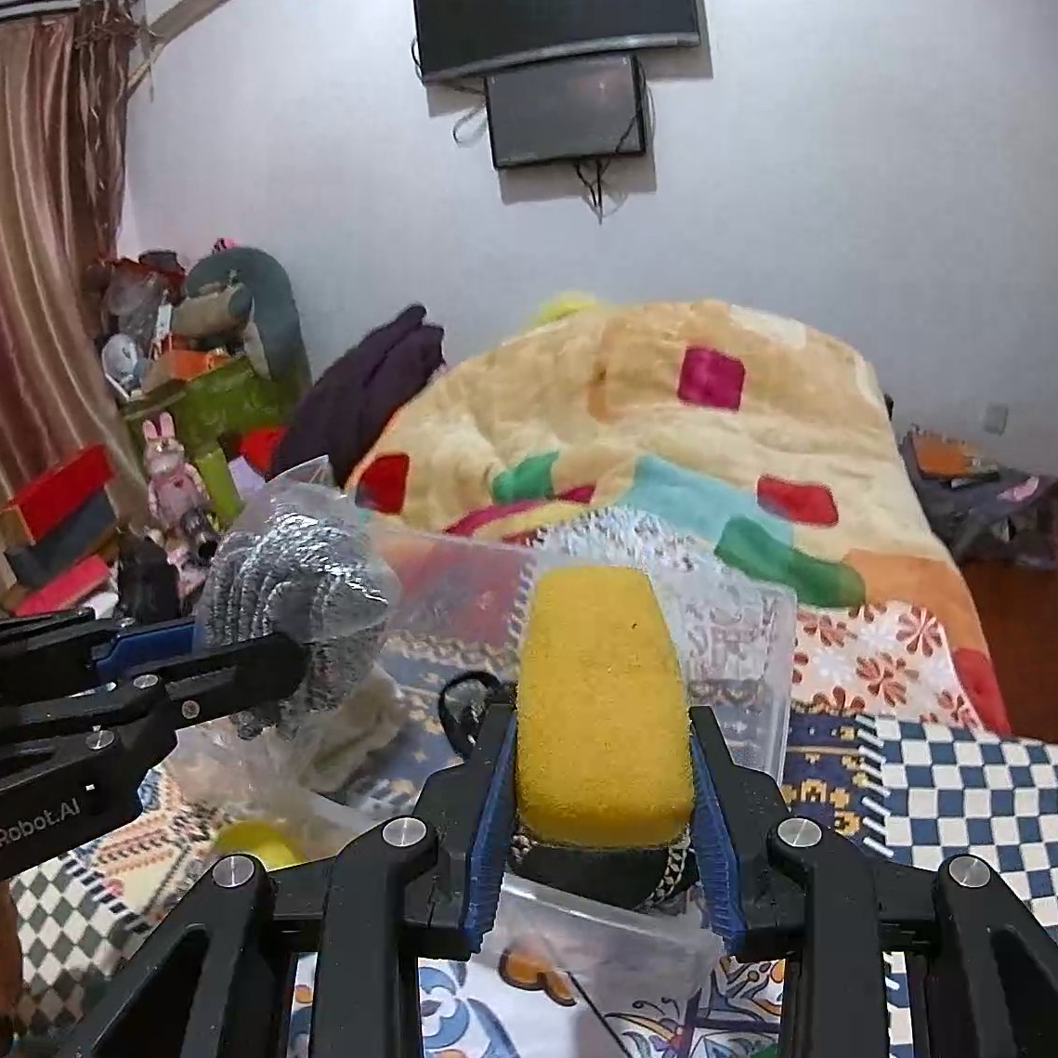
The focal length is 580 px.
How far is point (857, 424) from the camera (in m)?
0.69
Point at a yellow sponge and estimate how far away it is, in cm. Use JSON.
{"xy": [603, 705], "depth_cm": 11.4}
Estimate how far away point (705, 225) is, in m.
1.24
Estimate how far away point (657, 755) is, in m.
0.11
